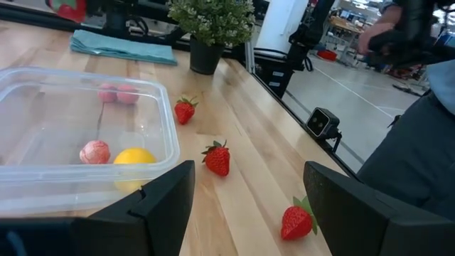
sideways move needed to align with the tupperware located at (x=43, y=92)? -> Looks like 23.8 cm to the left.
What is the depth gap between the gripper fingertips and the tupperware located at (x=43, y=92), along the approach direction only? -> 17.9 cm from the fingertips.
